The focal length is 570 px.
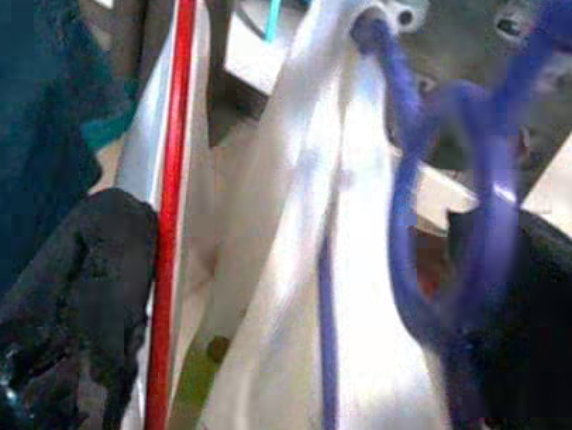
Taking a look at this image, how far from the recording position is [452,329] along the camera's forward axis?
8.6 cm

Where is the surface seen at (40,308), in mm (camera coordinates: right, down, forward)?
(-29, 11, 67)

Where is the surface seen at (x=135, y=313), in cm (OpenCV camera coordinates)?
(-2.1, 1.3, 7.8)

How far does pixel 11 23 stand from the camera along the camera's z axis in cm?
31.5

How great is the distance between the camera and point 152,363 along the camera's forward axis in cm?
9.2

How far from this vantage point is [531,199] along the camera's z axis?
63.5cm

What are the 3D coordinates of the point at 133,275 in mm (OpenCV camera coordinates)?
(-22, 8, 81)

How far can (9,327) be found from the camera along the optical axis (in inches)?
2.53

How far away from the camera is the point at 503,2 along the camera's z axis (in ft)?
2.290

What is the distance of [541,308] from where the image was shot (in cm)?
7.7

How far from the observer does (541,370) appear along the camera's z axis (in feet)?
0.250

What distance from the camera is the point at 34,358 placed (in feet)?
0.207

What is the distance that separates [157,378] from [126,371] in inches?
0.79

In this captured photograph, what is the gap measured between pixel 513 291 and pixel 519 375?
0.036ft

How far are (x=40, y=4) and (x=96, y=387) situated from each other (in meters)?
0.343

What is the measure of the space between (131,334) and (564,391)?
2.13 inches
